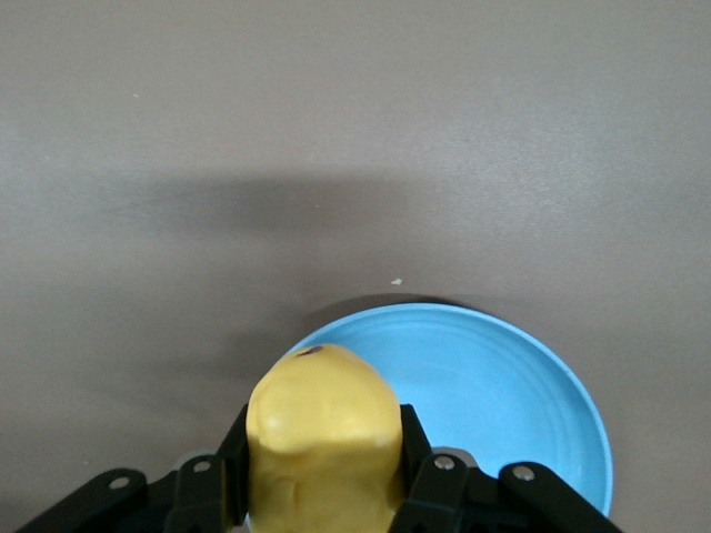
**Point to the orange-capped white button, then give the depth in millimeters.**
I can't find the orange-capped white button in this picture.

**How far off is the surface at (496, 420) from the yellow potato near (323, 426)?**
152 mm

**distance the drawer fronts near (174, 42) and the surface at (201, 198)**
No drawer fronts in view, so I can't say.

